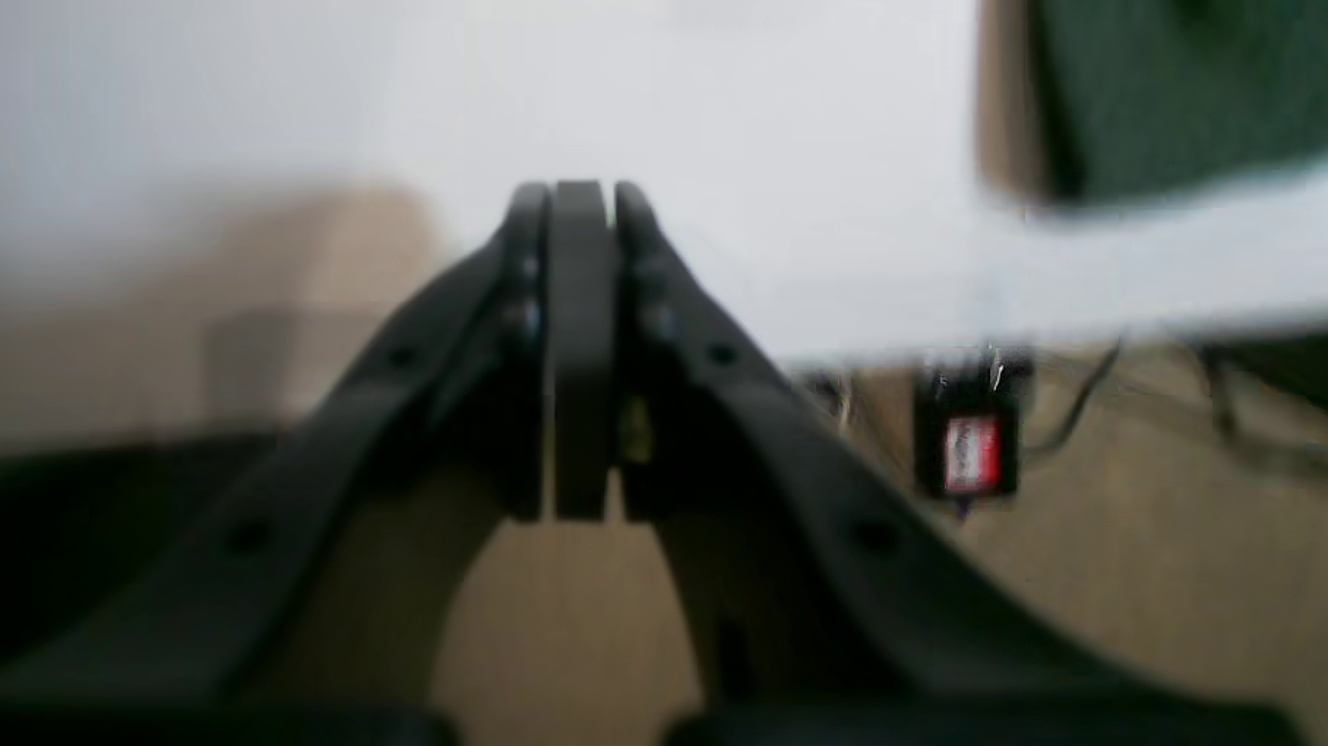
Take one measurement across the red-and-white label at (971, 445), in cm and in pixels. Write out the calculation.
Real size ≈ 7.8 cm
Opposite edges: (971, 417), (971, 493)
Apparent size = 493 − 417 = 76 px
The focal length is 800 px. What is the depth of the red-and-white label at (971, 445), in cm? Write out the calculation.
Distance = focal length × real size / apparent size = 800 × 7.8 / 76 = 82.1 cm
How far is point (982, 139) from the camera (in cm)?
14.1
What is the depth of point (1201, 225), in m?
0.143
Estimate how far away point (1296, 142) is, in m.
0.136
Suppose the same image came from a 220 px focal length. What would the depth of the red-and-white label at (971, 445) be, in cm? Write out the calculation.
Distance = focal length × real size / apparent size = 220 × 7.8 / 76 = 22.6 cm
